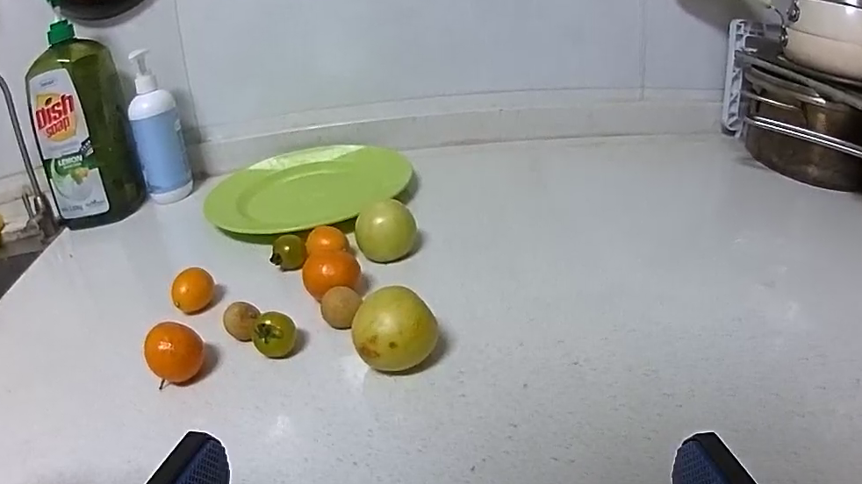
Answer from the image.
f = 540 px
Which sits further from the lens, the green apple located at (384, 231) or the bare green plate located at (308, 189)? the bare green plate
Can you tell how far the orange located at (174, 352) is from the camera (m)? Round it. 0.30 m
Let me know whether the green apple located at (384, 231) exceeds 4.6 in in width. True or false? false
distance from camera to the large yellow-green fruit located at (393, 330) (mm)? 301 mm
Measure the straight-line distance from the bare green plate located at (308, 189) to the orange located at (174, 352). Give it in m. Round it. 0.30 m
